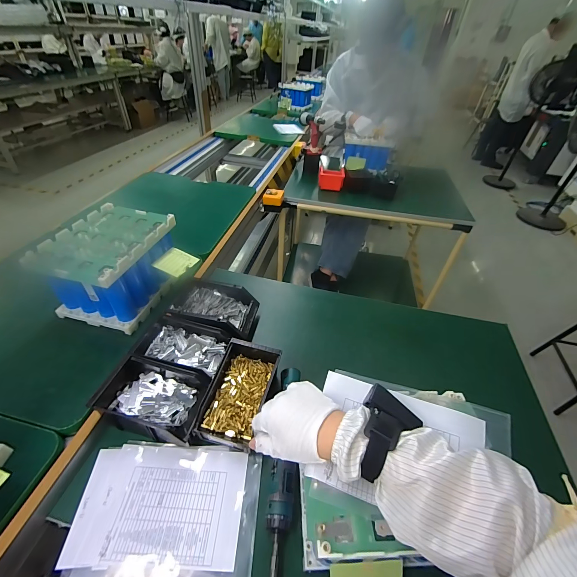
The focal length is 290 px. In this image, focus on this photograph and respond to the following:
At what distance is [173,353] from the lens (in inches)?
22.54

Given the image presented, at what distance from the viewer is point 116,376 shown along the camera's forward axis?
517 millimetres

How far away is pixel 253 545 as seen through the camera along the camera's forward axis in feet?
1.322

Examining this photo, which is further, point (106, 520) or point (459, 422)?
point (106, 520)

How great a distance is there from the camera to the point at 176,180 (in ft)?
3.957

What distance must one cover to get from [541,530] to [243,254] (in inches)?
54.41

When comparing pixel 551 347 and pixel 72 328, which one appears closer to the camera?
pixel 72 328

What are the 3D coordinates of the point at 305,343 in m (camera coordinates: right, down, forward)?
(0.041, 0.130, 0.683)

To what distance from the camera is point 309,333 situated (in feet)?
2.300

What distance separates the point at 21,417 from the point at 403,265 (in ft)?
6.062

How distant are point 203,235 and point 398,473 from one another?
1221 mm

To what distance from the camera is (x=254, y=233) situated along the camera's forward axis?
167.1cm

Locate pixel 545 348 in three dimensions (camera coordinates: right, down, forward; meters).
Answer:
(1.336, 0.313, 1.496)

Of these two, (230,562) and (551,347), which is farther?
(551,347)

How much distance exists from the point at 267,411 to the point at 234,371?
0.674 ft

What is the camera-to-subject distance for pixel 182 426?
49.7 centimetres

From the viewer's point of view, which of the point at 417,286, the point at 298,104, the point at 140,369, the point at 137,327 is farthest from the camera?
the point at 298,104

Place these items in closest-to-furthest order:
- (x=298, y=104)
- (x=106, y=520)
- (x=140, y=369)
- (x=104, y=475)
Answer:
1. (x=106, y=520)
2. (x=104, y=475)
3. (x=140, y=369)
4. (x=298, y=104)

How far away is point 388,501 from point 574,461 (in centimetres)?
170.3

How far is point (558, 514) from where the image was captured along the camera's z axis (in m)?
0.263

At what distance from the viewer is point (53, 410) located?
0.494 m

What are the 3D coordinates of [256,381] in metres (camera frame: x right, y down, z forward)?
(-0.061, 0.179, 0.549)

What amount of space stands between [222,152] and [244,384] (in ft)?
5.238
